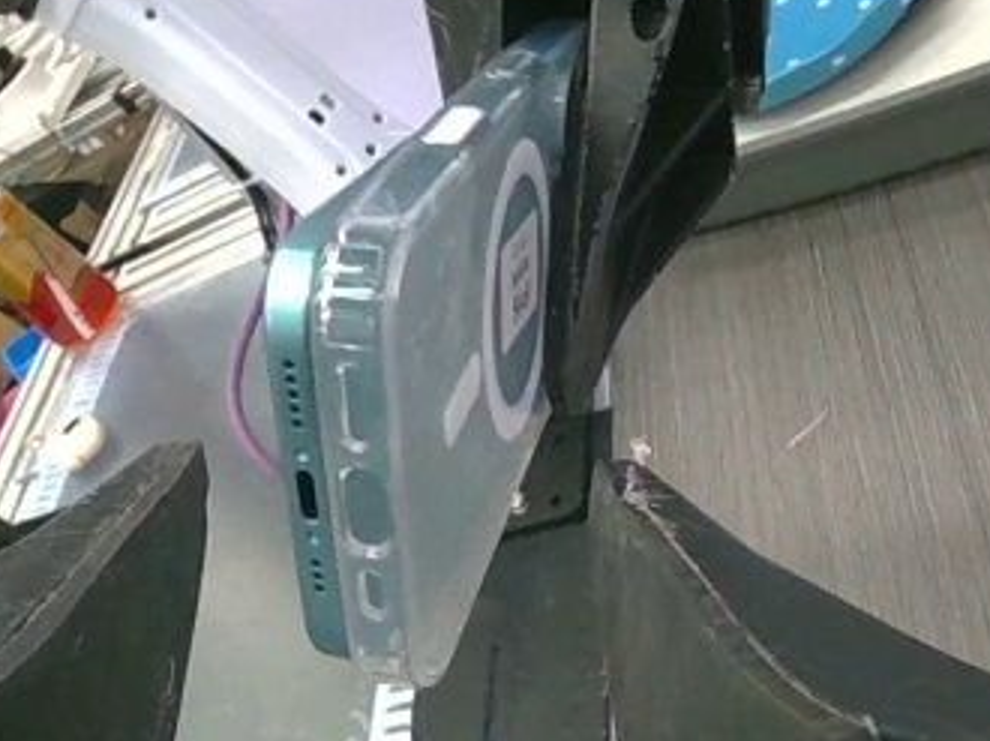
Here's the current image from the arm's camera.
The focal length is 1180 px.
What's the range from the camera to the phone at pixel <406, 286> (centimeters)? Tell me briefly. Estimated at 15.2 cm.
